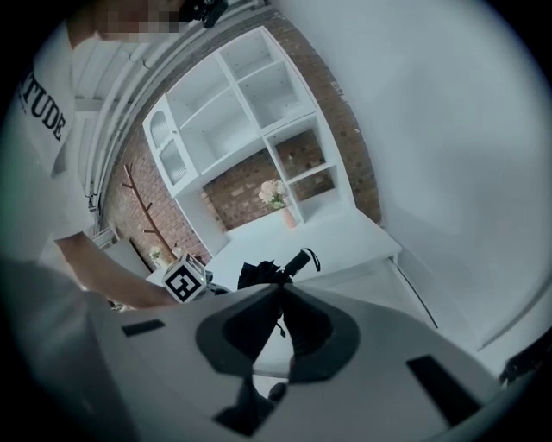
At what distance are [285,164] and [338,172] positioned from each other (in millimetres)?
401

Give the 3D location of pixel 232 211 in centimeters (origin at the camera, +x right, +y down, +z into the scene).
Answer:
(-40.8, -8.4, 105.7)

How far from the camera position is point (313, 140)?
0.773 m

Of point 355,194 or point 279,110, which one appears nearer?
point 279,110

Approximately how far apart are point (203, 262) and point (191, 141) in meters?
1.274

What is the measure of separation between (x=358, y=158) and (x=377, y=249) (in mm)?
733

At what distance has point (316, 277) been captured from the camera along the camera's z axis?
0.372 metres

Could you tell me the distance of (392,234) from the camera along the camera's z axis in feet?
2.709

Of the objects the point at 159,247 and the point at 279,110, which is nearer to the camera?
the point at 279,110

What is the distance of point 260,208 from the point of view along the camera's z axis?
1.019 metres

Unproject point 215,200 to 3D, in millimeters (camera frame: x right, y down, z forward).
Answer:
(-561, -173, 1037)

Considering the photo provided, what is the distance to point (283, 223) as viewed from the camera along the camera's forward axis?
87.6cm

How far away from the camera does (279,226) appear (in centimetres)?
84.9

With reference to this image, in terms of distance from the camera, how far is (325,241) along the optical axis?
1.665 ft

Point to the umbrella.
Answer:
(257, 273)

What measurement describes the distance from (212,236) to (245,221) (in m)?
0.295

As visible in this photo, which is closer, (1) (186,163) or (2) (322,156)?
(1) (186,163)

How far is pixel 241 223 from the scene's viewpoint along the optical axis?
1.091 meters
